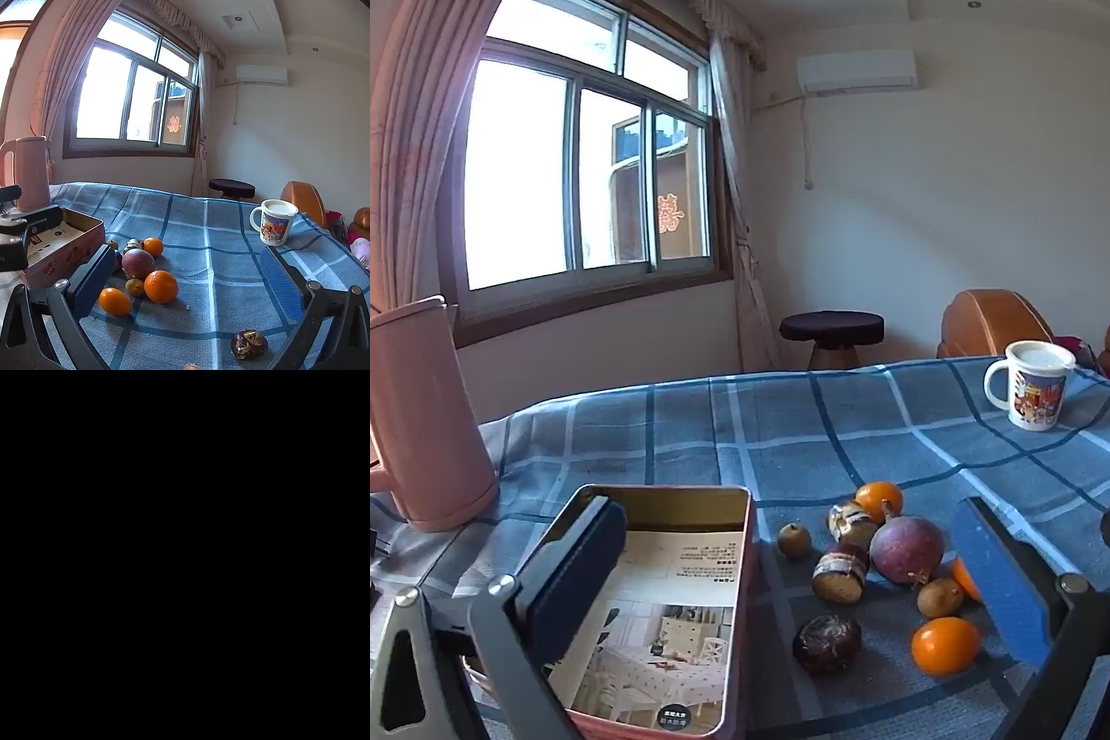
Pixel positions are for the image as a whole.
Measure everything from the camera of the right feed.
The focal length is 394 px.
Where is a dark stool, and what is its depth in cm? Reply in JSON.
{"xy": [831, 330], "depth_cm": 207.7}
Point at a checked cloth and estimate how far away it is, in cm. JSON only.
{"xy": [863, 424], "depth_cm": 46.0}
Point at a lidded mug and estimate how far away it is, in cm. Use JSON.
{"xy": [1033, 386], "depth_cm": 41.4}
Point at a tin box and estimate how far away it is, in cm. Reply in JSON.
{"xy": [733, 655], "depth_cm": 15.0}
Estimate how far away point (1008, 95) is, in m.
1.715
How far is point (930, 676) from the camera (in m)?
0.165
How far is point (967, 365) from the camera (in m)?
0.528
